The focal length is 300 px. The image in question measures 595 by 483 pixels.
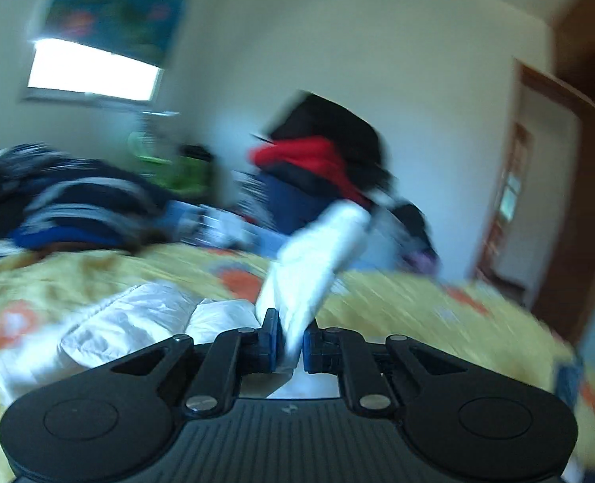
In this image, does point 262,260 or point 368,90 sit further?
point 368,90

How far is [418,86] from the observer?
6.099 ft

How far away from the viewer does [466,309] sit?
65.0 centimetres

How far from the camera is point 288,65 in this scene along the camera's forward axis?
214.1 cm

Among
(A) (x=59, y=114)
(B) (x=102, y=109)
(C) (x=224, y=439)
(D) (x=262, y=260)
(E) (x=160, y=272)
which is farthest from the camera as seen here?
(B) (x=102, y=109)

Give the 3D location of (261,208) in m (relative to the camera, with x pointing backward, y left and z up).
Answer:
(-1.566, 0.190, 0.174)

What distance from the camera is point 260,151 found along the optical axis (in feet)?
5.799

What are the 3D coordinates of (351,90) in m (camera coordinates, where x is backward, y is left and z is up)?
(-2.025, -0.414, 1.149)

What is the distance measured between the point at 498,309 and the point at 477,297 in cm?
8.0

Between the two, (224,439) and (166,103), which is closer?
(224,439)

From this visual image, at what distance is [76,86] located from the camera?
1.329 meters

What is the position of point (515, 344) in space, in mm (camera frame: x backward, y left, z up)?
(-514, -505, -234)

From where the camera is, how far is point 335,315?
512mm

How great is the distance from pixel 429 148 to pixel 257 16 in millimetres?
1934

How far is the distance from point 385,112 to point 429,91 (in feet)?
1.287

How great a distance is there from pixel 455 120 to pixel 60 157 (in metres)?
2.299

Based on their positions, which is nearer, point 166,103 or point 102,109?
point 102,109

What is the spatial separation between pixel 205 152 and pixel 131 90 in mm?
877

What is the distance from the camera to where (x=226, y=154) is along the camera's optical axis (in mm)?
2478

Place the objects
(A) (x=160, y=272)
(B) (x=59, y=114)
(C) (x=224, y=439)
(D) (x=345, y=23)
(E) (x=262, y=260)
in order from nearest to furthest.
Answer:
(C) (x=224, y=439) < (A) (x=160, y=272) < (E) (x=262, y=260) < (B) (x=59, y=114) < (D) (x=345, y=23)

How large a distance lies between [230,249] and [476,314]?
63.4 cm

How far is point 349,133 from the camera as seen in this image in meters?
1.669

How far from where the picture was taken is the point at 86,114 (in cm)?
147.6
